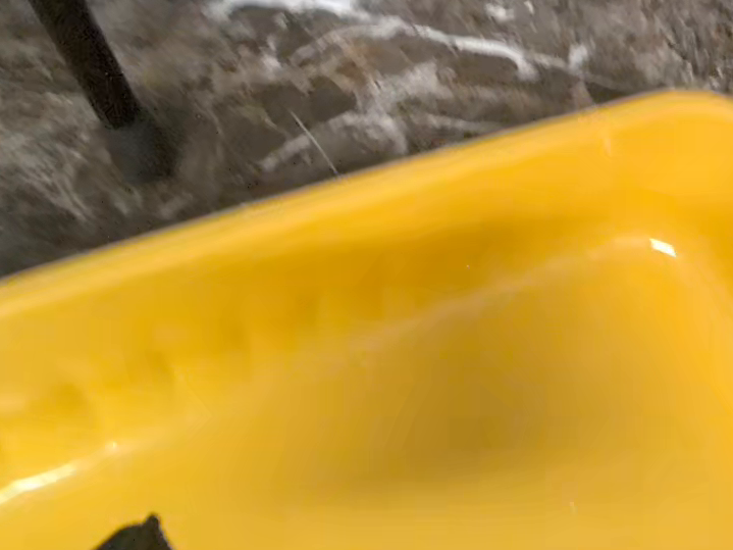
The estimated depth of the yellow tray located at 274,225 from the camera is 17.7 centimetres.
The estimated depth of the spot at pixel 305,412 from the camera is 23.7 centimetres.
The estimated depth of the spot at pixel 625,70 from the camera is 30.4 centimetres.
